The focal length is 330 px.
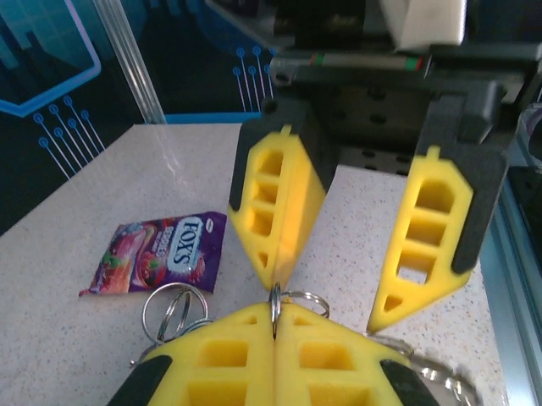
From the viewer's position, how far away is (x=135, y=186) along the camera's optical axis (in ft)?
1.948

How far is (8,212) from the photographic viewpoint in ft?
1.813

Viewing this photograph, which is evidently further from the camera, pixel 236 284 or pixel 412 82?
pixel 236 284

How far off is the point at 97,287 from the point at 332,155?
355 millimetres

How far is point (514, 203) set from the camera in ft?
1.343

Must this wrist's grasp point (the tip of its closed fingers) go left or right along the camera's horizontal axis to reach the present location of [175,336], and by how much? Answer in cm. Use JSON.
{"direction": "left", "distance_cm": 10.3}

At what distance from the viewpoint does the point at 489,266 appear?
0.357 metres

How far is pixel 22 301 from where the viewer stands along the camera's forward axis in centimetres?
42.4

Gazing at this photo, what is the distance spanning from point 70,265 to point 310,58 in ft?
1.539

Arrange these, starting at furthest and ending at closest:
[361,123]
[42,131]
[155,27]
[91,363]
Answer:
1. [155,27]
2. [42,131]
3. [91,363]
4. [361,123]

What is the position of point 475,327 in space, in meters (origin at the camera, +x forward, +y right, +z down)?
(0.304, 0.191, 0.117)

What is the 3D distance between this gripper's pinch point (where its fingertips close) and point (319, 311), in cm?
26.9

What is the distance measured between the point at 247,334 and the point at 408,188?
2.71 inches

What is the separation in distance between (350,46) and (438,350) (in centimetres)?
28.3

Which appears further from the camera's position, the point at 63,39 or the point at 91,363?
the point at 63,39

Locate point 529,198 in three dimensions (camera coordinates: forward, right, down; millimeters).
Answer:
(403, 320, -5)

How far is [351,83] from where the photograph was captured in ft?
0.390

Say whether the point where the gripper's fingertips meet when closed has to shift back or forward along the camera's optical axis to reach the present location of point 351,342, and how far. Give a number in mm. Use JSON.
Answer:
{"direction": "back", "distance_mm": 24}

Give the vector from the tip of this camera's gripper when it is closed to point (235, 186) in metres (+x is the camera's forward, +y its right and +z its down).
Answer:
(0.040, -0.016, -0.041)

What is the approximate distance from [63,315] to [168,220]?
168 millimetres

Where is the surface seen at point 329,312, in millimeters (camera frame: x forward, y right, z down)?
(343, 61, 115)

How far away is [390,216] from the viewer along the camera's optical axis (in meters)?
0.433

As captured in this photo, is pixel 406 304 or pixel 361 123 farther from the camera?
pixel 361 123

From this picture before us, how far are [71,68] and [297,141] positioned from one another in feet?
2.297

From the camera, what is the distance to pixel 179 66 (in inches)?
29.59

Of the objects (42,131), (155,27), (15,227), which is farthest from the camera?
(155,27)

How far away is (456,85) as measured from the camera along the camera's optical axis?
4.12 inches
